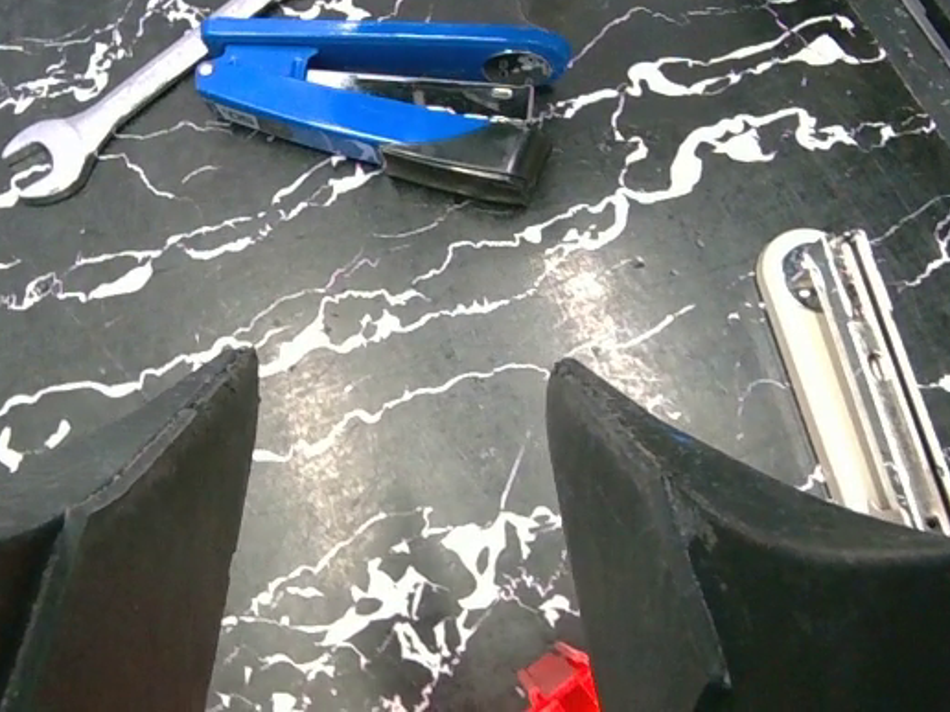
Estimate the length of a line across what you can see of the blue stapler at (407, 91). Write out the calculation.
Physical span: about 14.3 cm
Endpoints: (206, 46), (531, 119)
Span in pixels = sqrt((531 - 206)^2 + (119 - 46)^2) = 333 px
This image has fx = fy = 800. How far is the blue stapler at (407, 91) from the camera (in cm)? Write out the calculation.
Distance = focal length * physical span / span in pixels = 800 * 14.3 / 333 = 34.4 cm
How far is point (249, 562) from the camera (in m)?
0.283
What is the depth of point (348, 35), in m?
0.321
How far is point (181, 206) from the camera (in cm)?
33.6
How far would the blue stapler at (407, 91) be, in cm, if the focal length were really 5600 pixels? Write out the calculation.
Distance = focal length * physical span / span in pixels = 5600 * 14.3 / 333 = 240.5 cm
